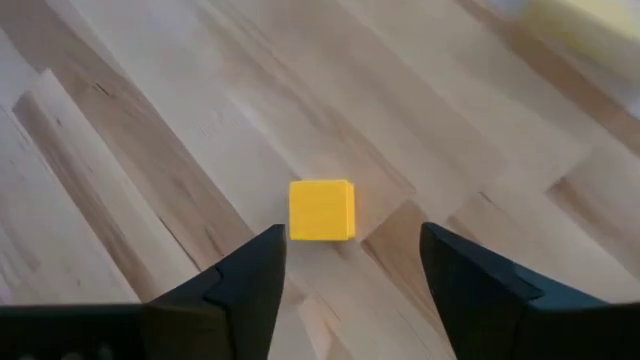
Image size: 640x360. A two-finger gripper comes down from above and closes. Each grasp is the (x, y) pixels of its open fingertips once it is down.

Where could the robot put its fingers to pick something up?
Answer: [[285, 211], [373, 210]]

